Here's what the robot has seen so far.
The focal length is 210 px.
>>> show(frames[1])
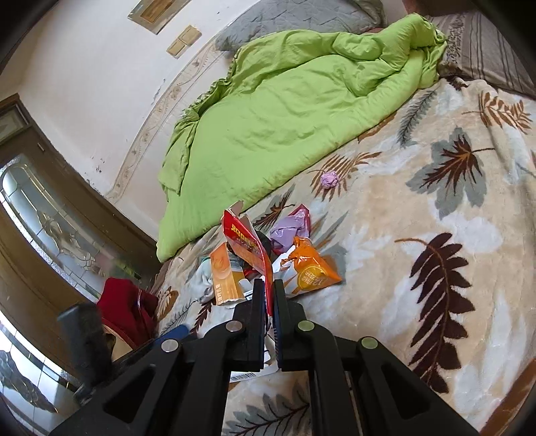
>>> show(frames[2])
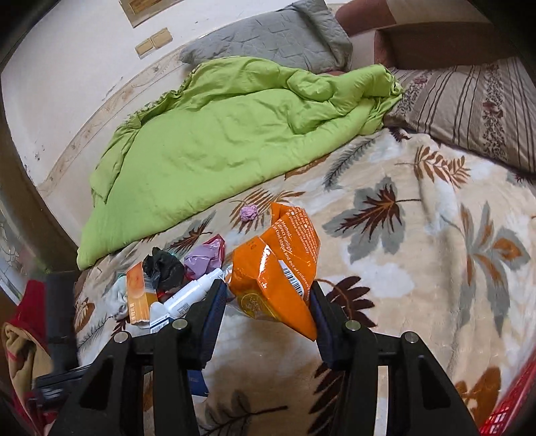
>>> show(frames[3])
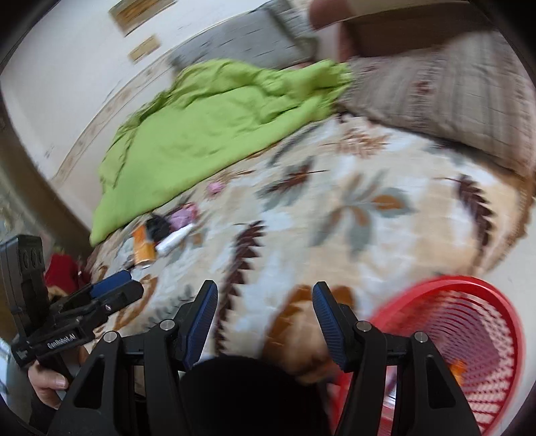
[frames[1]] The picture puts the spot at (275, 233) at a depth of 289mm.
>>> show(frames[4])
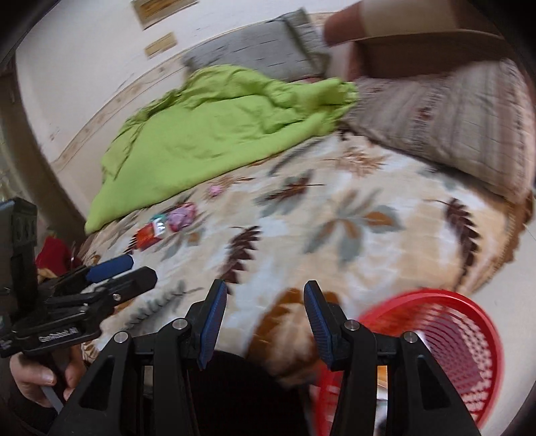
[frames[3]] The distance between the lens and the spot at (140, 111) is 661mm.
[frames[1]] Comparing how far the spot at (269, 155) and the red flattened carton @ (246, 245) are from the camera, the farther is the spot at (269, 155).
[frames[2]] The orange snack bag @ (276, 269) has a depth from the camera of 94mm.
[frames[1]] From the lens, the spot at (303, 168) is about 452mm away.
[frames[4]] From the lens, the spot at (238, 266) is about 297mm away.
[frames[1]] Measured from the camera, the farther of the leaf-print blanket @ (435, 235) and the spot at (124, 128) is the spot at (124, 128).
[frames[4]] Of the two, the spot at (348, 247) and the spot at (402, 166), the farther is the spot at (402, 166).
